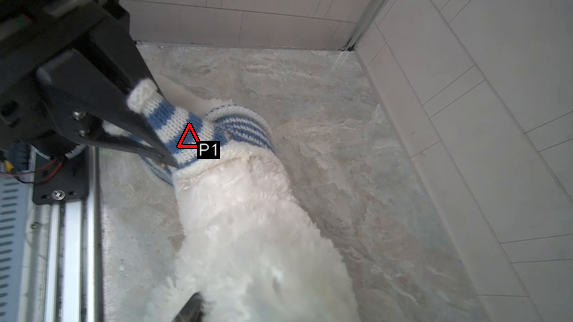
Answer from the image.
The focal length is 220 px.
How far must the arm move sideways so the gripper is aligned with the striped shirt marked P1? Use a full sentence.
In the left-right direction, the striped shirt marked P1 is displaced from the claw by 3.7cm to the left.

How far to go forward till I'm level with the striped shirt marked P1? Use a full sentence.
The forward offset of the striped shirt marked P1 from the gripper's fingertips along the gripper's pointing direction is 6.0cm.

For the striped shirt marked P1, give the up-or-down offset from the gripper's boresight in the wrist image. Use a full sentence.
In the gripper frame, the vertical correction needed to align with the striped shirt marked P1 is 5.3cm up.

